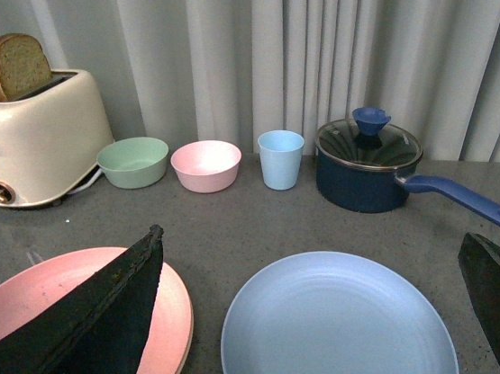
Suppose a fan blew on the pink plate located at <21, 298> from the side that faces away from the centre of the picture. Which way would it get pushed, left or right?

Right.

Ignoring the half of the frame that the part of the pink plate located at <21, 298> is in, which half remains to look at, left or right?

Right.

